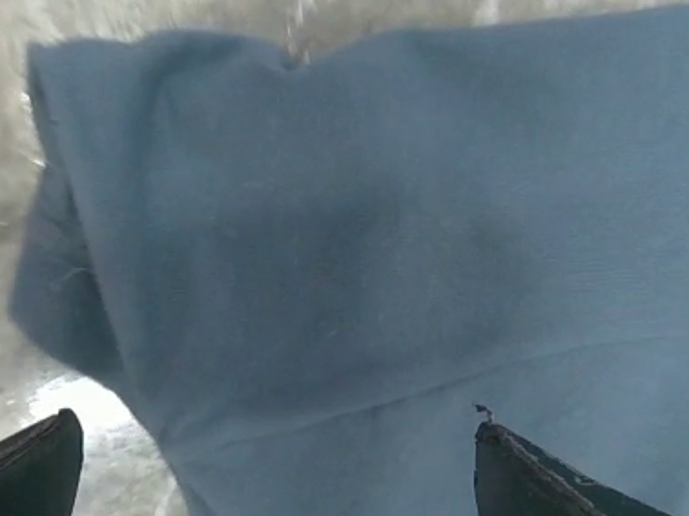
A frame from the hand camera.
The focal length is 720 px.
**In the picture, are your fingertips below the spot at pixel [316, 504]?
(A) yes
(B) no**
B

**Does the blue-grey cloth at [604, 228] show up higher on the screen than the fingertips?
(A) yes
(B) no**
A

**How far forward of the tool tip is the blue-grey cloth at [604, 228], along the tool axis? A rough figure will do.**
3 inches.

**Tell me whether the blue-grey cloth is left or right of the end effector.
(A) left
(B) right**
B

